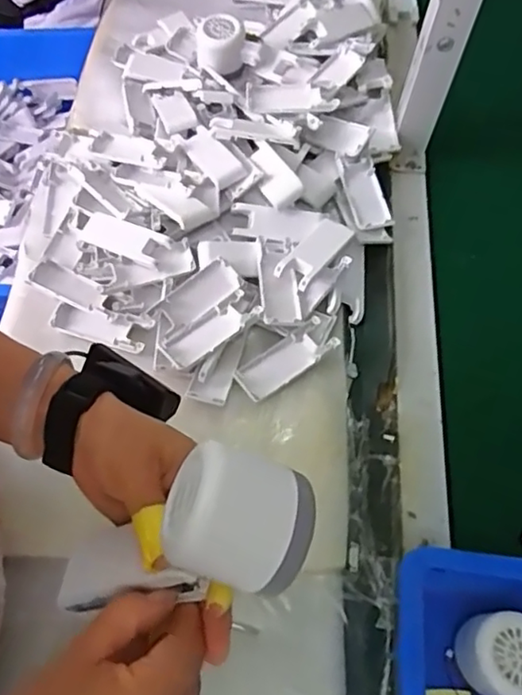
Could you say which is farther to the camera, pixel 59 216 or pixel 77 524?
pixel 59 216

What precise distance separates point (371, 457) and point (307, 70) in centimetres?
45.9

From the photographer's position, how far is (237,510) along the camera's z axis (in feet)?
0.887

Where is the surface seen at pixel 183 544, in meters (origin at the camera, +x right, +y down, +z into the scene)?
(-0.036, 0.089, 0.266)

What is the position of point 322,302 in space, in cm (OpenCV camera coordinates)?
(5.9, -4.6, 61.2)

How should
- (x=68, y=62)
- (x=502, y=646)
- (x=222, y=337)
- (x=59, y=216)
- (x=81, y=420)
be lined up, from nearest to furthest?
(x=81, y=420)
(x=502, y=646)
(x=222, y=337)
(x=59, y=216)
(x=68, y=62)

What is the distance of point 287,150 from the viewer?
26.40 inches

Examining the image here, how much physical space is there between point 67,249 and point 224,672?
17.07 inches

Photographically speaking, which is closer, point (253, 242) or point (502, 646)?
point (502, 646)

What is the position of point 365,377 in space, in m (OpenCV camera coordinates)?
(0.099, 0.029, 0.596)

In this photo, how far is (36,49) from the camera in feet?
3.136

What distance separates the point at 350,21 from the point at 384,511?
595 mm

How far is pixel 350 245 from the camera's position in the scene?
0.633 metres

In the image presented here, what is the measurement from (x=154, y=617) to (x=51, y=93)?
95.2 centimetres

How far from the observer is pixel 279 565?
0.268m

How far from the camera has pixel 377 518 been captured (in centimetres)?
53.8

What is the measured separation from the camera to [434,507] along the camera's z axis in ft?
1.776

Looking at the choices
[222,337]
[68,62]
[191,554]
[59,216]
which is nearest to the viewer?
[191,554]

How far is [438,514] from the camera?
53.8 centimetres

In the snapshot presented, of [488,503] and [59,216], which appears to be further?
[488,503]

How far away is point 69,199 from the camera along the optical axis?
64.0 cm

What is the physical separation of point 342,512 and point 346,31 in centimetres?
58.4

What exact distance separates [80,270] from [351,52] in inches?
16.45
